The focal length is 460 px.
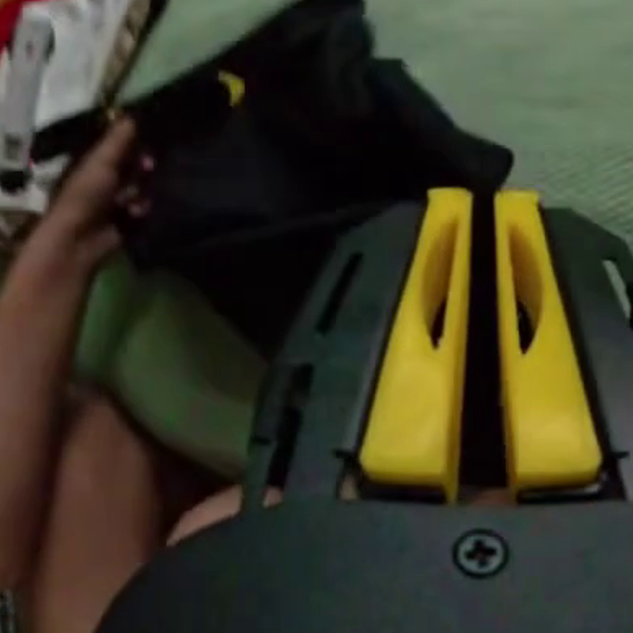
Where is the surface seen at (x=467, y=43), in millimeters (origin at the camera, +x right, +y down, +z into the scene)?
(112, -225, 320)

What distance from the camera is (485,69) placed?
306mm

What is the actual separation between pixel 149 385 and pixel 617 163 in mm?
427

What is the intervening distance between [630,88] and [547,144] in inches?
3.09

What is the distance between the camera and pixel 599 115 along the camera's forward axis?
249 mm

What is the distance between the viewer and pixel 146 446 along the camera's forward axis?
47.2 centimetres

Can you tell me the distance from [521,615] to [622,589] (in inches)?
0.48

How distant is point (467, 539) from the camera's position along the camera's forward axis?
5.3cm

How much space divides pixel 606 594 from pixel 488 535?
0.016 metres

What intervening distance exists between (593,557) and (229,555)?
4.5 cm

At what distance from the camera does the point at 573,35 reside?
27.0 cm

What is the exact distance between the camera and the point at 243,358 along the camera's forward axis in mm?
364

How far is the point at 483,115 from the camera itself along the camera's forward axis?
0.298 metres

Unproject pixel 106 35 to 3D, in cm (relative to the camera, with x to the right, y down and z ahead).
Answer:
(-29.4, -32.0, 50.7)

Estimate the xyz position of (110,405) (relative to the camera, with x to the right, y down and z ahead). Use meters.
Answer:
(-0.216, 0.095, 0.475)

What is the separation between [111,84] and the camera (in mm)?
535

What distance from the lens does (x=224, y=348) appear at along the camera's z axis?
1.242ft

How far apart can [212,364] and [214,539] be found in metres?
0.330
